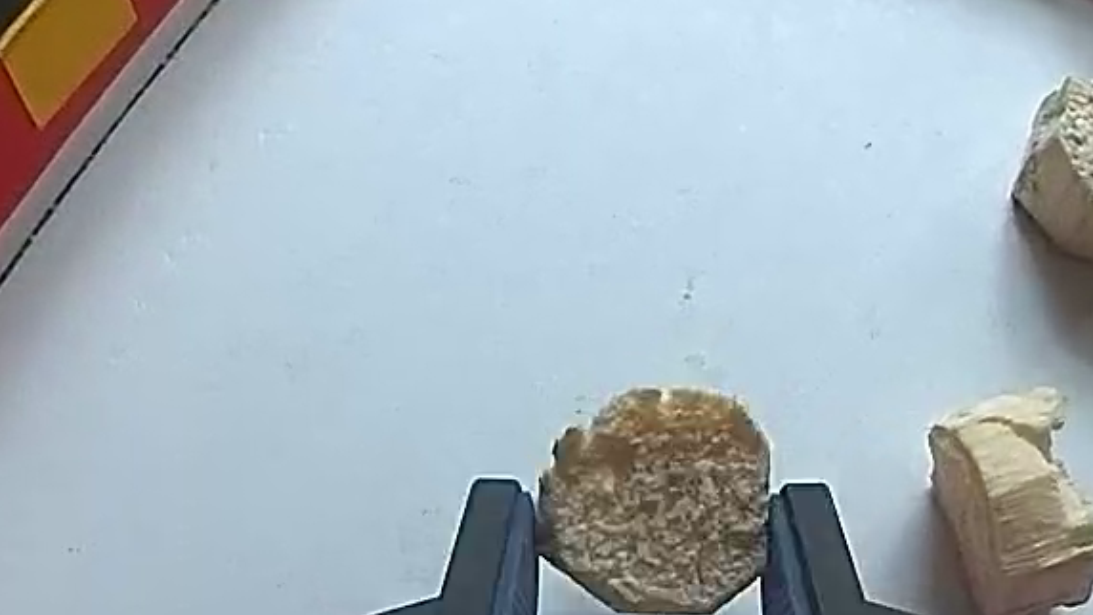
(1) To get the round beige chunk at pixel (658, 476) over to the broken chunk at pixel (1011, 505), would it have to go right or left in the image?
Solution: right
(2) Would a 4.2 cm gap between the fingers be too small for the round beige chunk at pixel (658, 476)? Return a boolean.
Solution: False
